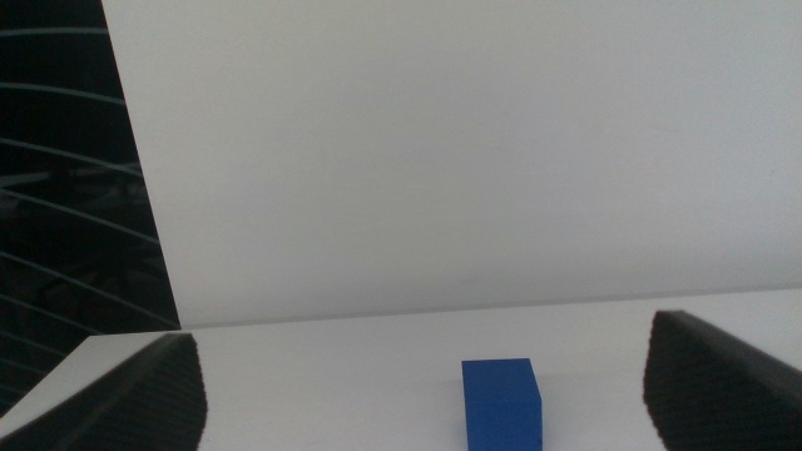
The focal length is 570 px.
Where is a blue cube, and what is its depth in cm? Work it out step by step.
Position in the image: (503, 401)
Endpoints: (465, 407), (542, 404)
Apparent size = √((542 − 465)² + (407 − 404)²) = 77 px
Actual size ≈ 4.8 cm
Distance from the camera = focal length × actual size ÷ apparent size = 570 × 4.8 ÷ 77 = 35.5 cm
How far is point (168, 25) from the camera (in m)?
0.538
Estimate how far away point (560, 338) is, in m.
0.519
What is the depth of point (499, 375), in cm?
39.0
